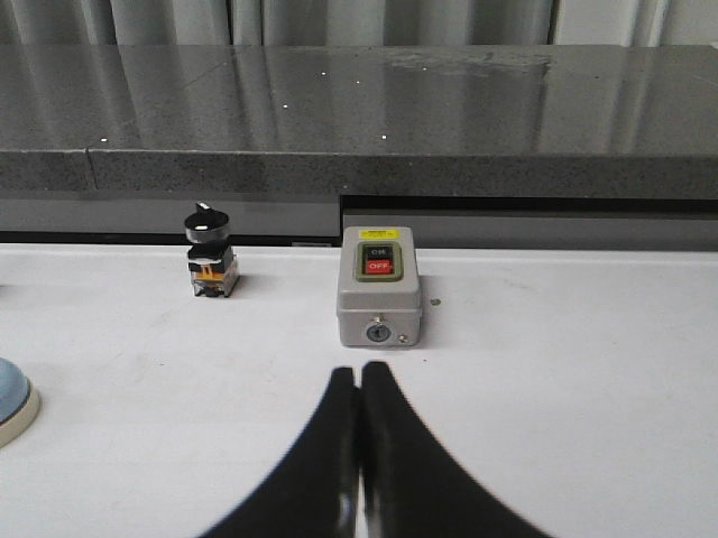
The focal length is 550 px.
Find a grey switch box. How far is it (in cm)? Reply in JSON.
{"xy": [379, 290], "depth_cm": 37.1}
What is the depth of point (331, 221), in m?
0.524
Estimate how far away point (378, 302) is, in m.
0.374
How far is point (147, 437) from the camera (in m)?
0.327
